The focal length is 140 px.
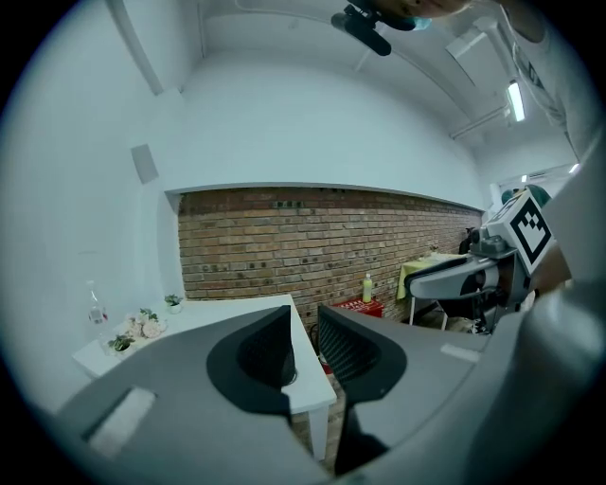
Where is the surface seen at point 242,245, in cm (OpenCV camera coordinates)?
(-41.6, 5.3, 89.8)

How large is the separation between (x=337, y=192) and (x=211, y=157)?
92.4 centimetres

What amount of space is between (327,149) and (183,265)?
4.260ft

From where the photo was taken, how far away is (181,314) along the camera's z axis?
18.81 inches

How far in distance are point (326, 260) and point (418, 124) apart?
223.5cm

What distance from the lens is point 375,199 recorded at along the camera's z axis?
1.193m

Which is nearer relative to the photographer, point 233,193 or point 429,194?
point 233,193

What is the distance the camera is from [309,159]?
2.918 feet

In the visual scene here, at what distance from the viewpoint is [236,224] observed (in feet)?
2.925

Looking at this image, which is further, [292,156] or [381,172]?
[381,172]

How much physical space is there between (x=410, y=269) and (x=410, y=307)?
0.553 m

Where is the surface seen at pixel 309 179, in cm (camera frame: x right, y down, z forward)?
(2.3, -38.0, 88.6)

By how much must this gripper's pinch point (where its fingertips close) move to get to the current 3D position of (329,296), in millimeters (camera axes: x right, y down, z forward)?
(172, 395, 932)

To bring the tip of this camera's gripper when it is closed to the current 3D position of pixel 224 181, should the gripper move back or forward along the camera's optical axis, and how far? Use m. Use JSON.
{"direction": "forward", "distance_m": 0.635}

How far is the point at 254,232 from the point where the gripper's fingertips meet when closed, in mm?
889

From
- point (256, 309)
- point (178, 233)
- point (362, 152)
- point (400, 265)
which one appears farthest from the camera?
point (400, 265)

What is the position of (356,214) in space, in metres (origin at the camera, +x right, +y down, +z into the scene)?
(0.420, -0.193, 1.132)

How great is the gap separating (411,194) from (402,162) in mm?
333

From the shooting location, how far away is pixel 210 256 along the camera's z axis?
83.8cm

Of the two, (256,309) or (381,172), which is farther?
(381,172)

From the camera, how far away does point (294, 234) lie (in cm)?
99.0

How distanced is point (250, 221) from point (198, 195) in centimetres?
41.9

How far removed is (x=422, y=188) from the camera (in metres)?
1.224

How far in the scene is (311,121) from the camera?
903 mm

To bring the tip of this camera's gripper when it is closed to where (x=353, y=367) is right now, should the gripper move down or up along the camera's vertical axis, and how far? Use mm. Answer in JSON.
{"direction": "down", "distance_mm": 23}

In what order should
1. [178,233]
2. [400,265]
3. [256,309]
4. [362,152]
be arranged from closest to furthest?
1. [256,309]
2. [178,233]
3. [362,152]
4. [400,265]

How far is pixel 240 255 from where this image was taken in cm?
89.2
